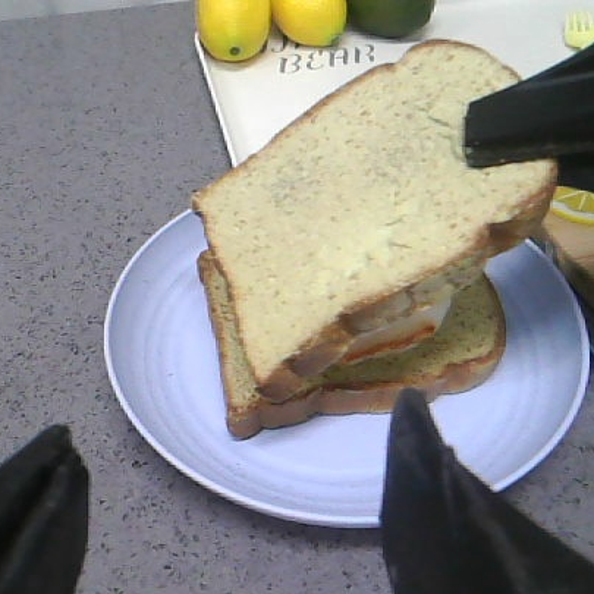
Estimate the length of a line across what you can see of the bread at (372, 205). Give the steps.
Physical size ~ 11.4 cm
Edge pixels: (318, 103), (436, 324)
Size in pixels = sqrt((436 - 318)**2 + (324 - 103)**2) = 251 px
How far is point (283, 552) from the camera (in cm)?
29.4
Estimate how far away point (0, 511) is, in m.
0.087
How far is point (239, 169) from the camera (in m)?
0.339
